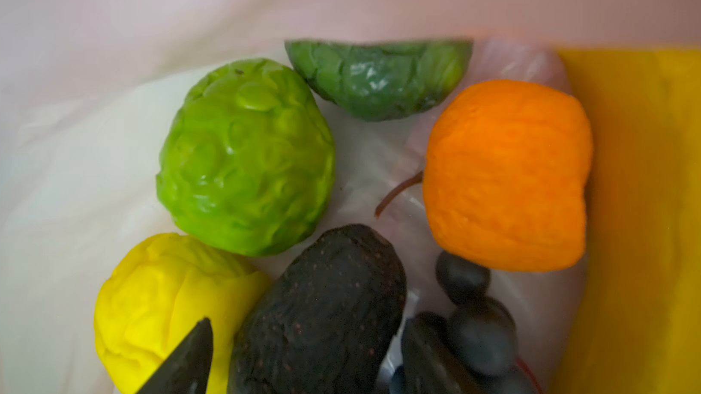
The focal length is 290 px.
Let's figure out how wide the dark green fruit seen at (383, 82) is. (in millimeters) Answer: About 25mm.
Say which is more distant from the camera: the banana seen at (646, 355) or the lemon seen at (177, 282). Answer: The lemon.
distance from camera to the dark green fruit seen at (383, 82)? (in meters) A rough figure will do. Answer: About 0.10m.
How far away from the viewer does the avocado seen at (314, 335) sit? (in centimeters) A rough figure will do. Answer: About 9cm.
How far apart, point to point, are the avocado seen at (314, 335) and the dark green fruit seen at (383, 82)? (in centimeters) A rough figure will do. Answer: About 8cm.
